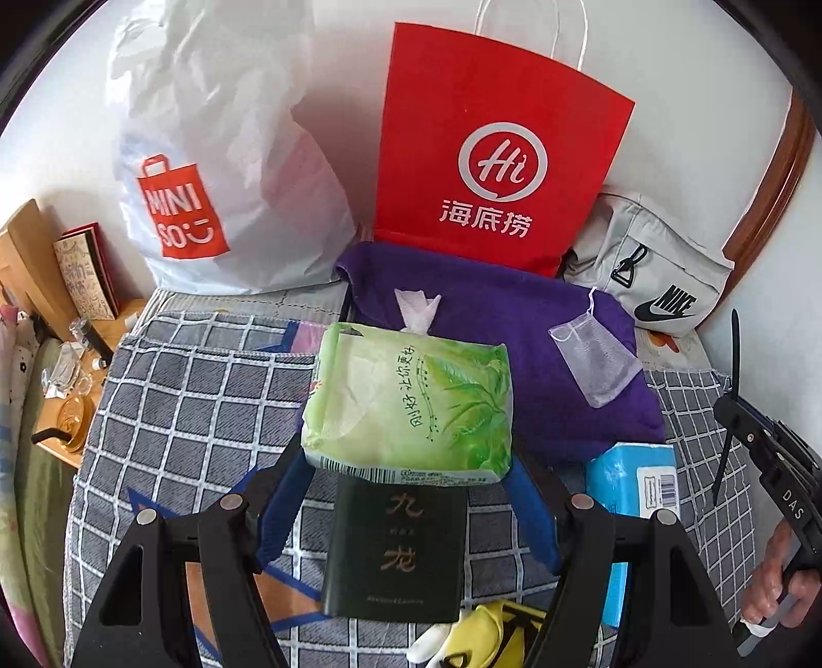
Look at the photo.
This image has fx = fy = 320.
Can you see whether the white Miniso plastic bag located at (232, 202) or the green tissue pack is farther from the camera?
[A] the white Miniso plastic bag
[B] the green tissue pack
[A]

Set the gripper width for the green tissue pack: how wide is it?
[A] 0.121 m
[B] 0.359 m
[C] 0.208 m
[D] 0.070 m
[D]

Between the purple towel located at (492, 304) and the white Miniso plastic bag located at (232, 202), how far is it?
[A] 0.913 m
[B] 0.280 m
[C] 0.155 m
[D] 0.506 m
[B]

